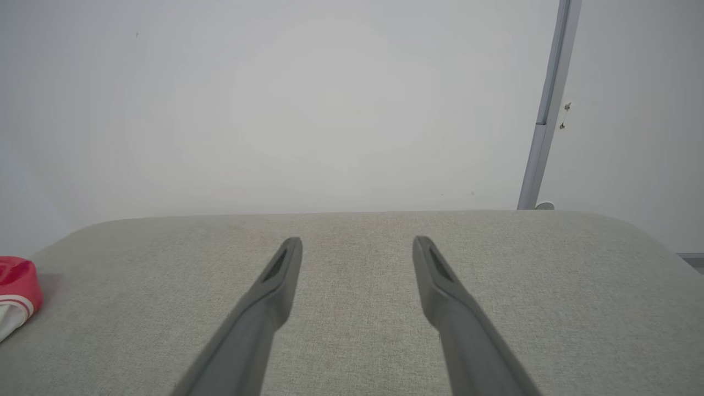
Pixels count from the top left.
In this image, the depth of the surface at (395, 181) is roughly 62 centimeters.
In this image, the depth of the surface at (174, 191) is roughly 69 centimeters.
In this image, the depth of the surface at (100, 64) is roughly 55 centimeters.
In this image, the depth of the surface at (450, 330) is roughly 7 centimeters.
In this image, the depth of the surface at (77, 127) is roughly 63 centimeters.
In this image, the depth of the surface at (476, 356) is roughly 6 centimeters.
